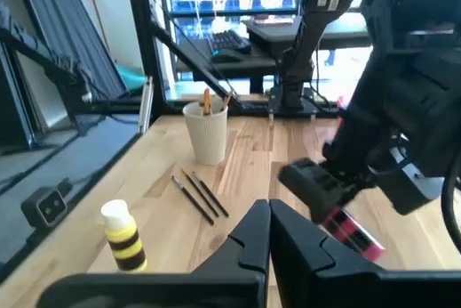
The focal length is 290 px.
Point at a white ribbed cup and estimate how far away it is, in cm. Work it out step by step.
Pixel: (205, 125)
Edge pixels: (189, 135), (227, 129)
Span in the image = sqrt((227 - 189)**2 + (135 - 129)**2) = 38 px
Real span ~ 7.2 cm
Distance = focal length * real span / span in the image = 290 * 7.2 / 38 = 54.9 cm
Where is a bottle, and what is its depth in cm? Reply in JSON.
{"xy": [122, 235], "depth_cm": 32.1}
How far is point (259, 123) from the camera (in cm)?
72.7
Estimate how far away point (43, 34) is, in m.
2.327
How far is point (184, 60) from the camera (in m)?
0.707
